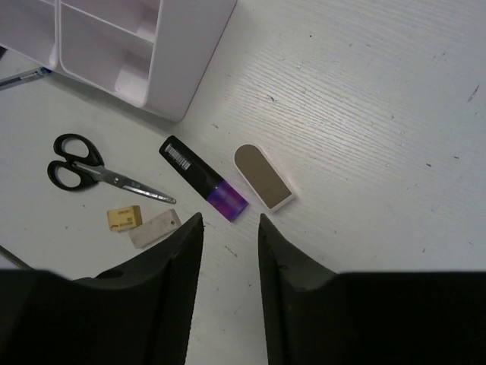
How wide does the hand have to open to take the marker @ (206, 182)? Roughly 1.0 inches.
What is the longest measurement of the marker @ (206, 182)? Roughly 4.1 inches.
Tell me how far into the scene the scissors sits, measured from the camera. Roughly 13.0 inches.
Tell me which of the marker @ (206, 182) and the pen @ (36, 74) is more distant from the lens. The pen.
